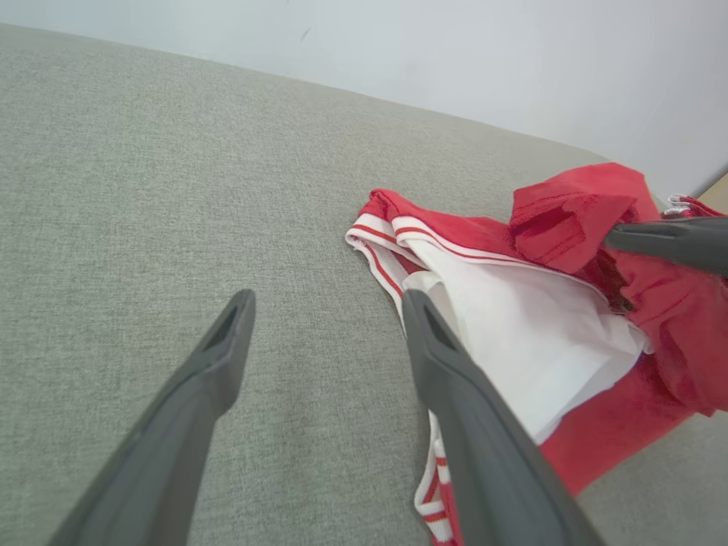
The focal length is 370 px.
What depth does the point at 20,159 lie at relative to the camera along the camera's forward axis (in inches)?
6.52

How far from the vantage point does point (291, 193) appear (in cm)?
22.2

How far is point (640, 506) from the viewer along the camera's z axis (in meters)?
0.20

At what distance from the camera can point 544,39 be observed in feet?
2.02

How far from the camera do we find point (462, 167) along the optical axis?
1.115 ft

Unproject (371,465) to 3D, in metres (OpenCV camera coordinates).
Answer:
(0.003, 0.079, 0.155)

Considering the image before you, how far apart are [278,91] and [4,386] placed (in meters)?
0.29

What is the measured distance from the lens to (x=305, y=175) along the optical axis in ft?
0.79

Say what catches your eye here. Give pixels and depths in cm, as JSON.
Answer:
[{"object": "garment", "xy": [522, 325], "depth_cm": 19.4}]

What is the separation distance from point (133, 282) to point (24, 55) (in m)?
0.23

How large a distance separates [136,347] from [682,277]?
0.23 meters

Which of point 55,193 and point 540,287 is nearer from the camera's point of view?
point 55,193

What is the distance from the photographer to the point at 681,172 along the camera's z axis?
103.3 cm

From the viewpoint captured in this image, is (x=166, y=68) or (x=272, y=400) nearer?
(x=272, y=400)

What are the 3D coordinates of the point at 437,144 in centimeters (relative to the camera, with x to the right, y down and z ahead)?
(6.9, -12.3, 35.9)

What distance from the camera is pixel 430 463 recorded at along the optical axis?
0.528 ft

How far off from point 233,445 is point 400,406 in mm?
75
